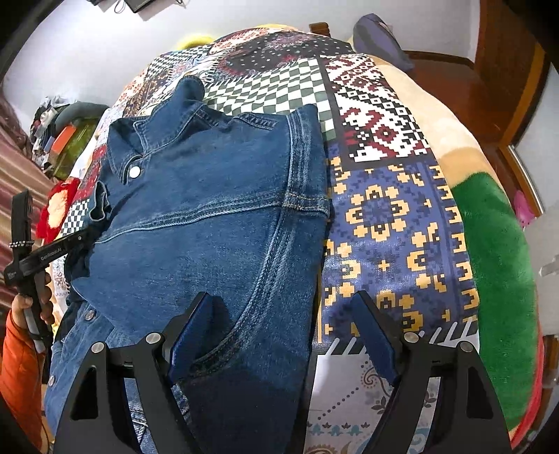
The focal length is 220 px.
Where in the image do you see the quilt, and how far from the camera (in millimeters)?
(384, 216), 129 millimeters

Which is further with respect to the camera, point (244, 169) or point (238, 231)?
point (244, 169)

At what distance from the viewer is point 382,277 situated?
4.62 inches

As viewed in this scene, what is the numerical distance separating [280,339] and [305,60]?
0.35m

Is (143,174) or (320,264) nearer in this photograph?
(320,264)

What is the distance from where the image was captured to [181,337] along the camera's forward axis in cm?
7.2

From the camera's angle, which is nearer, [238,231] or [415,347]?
[415,347]

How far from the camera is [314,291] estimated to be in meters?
0.13

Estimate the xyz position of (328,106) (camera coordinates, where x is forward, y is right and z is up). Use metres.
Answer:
(0.185, 0.047, 0.130)

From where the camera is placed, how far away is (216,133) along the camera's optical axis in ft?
0.69

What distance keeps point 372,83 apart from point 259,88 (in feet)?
0.51

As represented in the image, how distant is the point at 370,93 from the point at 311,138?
0.329 ft

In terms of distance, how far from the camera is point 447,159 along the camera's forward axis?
11.8cm

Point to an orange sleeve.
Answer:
(20, 350)

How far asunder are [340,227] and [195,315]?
0.338 feet

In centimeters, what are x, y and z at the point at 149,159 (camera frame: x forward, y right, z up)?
(23.5, -17.7, 10.2)

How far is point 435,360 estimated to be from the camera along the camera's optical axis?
53 millimetres

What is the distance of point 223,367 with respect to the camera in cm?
9.8

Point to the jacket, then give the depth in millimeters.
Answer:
(209, 196), 166 millimeters

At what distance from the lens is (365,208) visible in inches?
5.37
